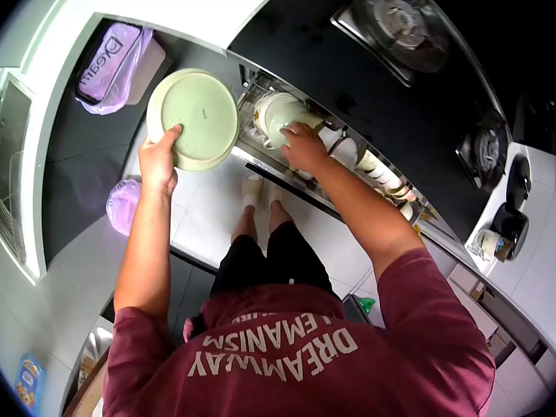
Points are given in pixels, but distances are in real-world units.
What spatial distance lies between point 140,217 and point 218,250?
3.349ft

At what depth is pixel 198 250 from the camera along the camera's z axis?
4.068 ft

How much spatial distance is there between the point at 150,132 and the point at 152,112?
0.114 ft

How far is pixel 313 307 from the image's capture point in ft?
1.28

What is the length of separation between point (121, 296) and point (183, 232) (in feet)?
3.34

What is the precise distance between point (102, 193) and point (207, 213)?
2.080 feet

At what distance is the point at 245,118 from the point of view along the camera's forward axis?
0.65m

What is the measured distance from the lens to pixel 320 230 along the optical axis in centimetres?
139.6

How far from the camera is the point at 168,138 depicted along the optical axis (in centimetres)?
29.1

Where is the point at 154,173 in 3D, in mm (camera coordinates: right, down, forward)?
(-186, -52, 280)

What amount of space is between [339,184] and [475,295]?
217.8cm

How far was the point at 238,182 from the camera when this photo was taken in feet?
3.69

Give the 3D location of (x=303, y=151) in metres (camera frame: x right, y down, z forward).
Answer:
(0.054, -0.119, 0.433)

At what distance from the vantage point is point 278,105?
55.8cm

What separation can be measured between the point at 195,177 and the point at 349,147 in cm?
82.6

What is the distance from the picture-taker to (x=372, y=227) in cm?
30.8

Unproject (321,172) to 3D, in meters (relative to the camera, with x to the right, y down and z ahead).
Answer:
(0.083, -0.069, 0.400)

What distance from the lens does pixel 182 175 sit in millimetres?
1090
